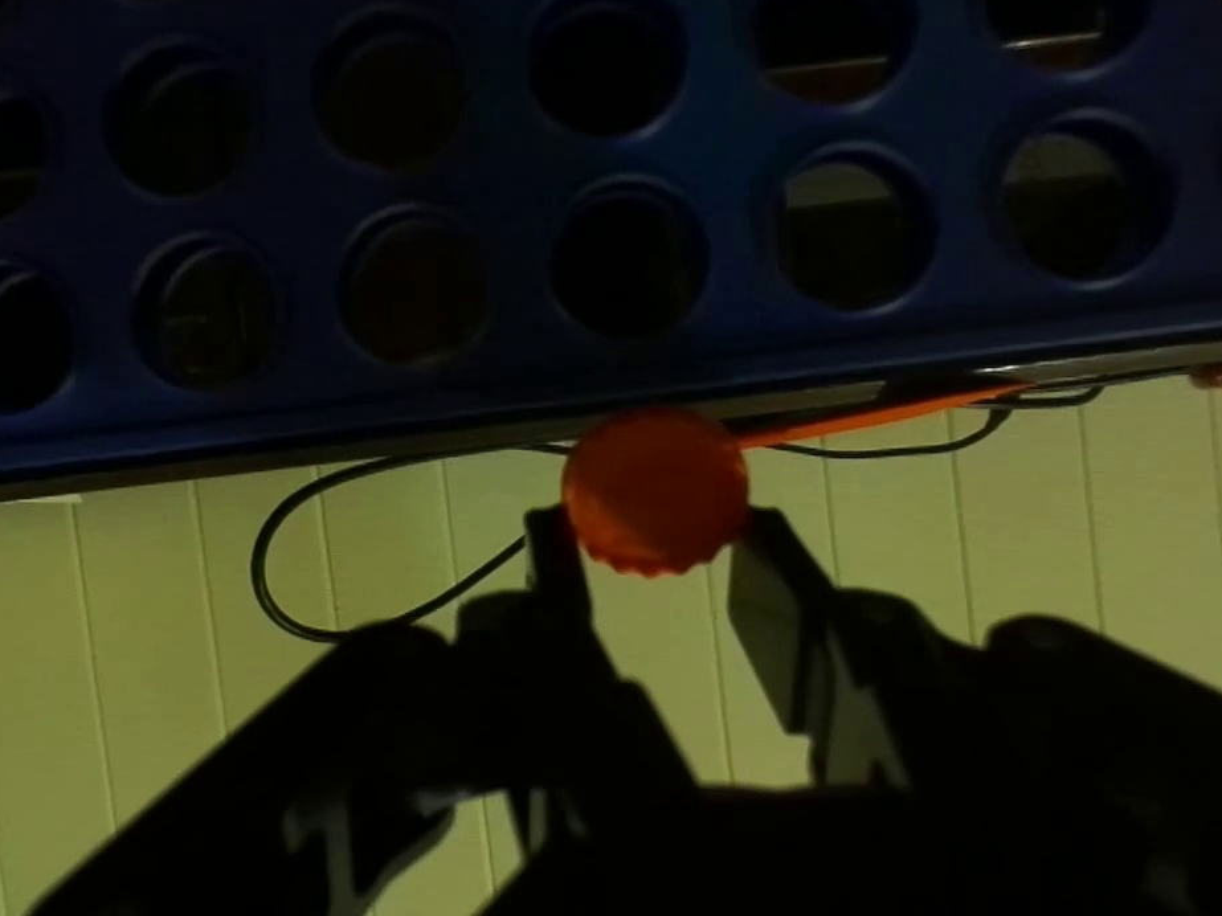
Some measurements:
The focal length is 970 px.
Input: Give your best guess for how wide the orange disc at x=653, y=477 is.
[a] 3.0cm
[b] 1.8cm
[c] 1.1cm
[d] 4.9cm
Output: [a] 3.0cm
